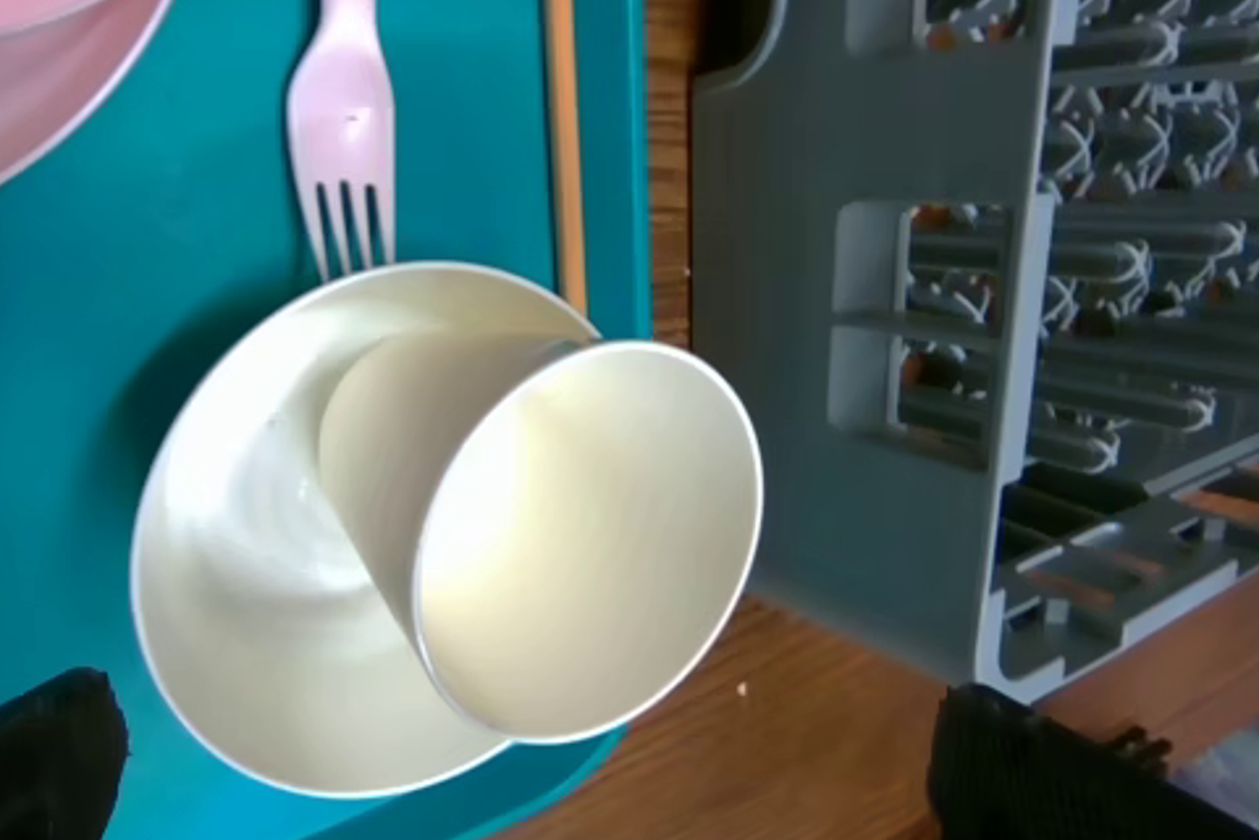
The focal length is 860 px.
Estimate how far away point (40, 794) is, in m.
0.08
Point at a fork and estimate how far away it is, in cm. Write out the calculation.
Position in the image: (344, 87)
Edge pixels: (286, 111), (391, 107)
Apparent span = √((391 - 286)² + (111 - 107)²) = 105 px
True span ≈ 2.4 cm
Distance = focal length · true span / apparent span = 860 · 2.4 / 105 = 19.7 cm
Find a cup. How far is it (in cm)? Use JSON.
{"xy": [541, 463], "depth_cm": 20.9}
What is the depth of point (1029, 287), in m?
0.18
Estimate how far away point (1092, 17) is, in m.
0.29
